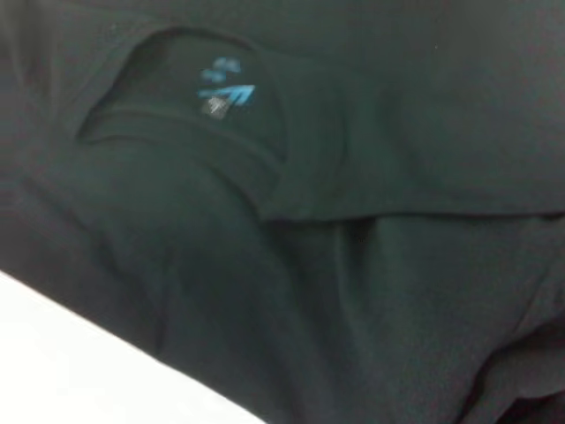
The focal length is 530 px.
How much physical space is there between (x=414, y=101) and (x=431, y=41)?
3.8 centimetres

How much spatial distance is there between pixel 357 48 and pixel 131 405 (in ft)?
0.767

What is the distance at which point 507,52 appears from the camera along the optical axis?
11.09 inches

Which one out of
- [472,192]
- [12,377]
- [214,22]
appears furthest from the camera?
[214,22]

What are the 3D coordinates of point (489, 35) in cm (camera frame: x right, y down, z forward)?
(10.8, -9.5, 28.9)

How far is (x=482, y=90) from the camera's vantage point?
28.1 cm

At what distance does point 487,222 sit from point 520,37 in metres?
0.102

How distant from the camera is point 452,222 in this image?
0.264 meters

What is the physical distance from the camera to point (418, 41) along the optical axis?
304 millimetres

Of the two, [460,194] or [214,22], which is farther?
[214,22]

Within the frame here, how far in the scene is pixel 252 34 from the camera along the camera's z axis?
348mm

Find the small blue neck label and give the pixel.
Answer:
(225, 91)

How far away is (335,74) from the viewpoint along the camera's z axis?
317mm

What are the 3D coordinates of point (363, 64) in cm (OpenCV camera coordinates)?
(4.4, -8.6, 31.3)

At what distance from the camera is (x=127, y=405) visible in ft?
0.903

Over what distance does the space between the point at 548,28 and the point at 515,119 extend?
54mm

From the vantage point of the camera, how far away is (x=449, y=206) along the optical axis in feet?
0.862

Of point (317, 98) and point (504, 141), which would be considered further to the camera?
point (317, 98)
